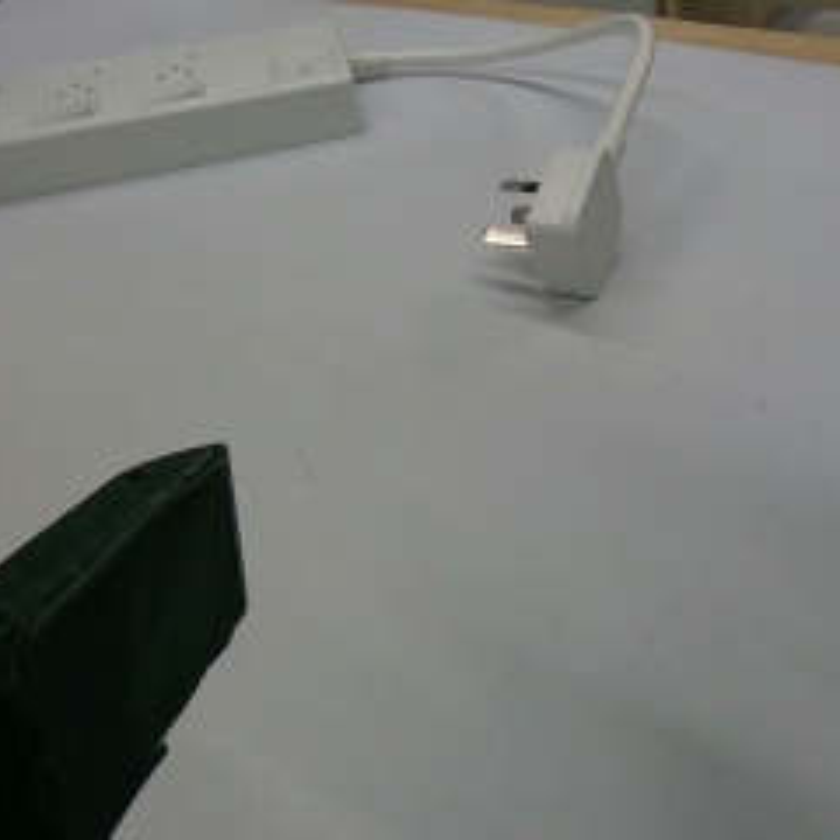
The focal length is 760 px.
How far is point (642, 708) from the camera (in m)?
0.142
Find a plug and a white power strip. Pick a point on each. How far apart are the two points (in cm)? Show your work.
Plug: pixel (568, 222), depth ≈ 20.9 cm
White power strip: pixel (89, 124), depth ≈ 30.8 cm
Gap across the image ≈ 20.1 cm
Depth gap = 30.8 - 20.9 = 9.9 cm
Straight-line distance = √(gap across the image² + depth gap²) = √(20.1² + 9.9²) = 22.4 cm
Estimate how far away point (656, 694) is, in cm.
14.4
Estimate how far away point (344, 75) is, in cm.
32.2
